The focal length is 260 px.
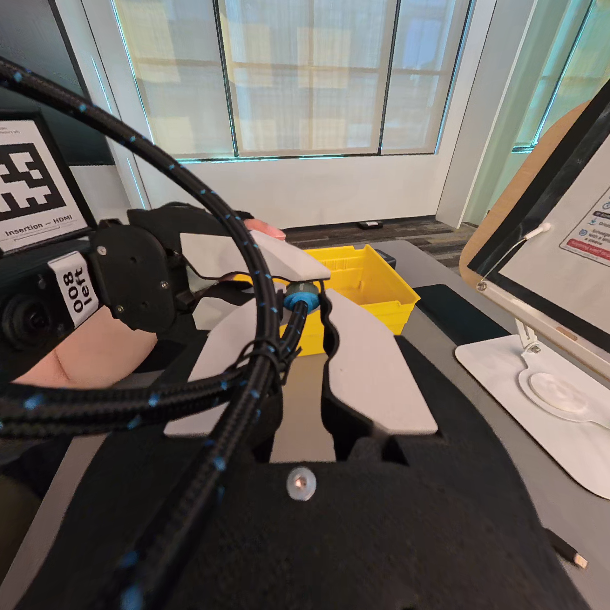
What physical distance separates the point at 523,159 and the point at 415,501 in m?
4.618

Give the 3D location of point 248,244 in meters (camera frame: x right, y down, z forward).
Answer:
(-0.019, -0.021, 0.087)

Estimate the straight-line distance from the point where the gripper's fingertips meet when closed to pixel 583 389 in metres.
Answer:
0.472

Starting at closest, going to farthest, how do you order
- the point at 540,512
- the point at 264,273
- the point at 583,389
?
1. the point at 264,273
2. the point at 540,512
3. the point at 583,389

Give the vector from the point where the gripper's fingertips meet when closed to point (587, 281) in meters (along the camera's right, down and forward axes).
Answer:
(0.287, -0.017, 0.113)

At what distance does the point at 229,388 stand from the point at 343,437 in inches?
1.41

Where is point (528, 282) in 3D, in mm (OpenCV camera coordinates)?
(264, -27, 303)

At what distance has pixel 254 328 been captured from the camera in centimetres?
9.9

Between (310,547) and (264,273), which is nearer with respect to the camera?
(310,547)

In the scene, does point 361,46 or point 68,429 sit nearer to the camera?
point 68,429

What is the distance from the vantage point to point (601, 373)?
0.759 feet

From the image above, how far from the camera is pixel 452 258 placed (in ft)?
7.969

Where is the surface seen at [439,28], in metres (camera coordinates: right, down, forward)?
(1.256, -2.578, 2.389)

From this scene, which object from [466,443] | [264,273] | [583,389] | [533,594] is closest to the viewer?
[533,594]

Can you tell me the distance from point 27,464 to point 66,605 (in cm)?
50.3

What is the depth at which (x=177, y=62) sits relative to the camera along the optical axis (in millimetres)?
2059

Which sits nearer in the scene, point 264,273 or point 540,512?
point 264,273

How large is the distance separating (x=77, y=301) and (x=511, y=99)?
390.8 centimetres

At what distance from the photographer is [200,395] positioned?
0.214 feet

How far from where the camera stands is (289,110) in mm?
2425

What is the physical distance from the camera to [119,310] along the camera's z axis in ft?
0.565

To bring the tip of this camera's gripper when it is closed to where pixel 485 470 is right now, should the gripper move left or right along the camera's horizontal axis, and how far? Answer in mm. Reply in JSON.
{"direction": "right", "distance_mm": 41}

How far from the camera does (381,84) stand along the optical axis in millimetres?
2502

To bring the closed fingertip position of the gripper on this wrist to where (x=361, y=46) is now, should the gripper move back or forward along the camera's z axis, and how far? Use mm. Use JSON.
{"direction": "forward", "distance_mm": 2165}

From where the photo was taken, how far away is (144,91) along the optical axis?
2.095m

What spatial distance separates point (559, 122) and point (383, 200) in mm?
3035

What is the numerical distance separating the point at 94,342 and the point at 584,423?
24.56 inches
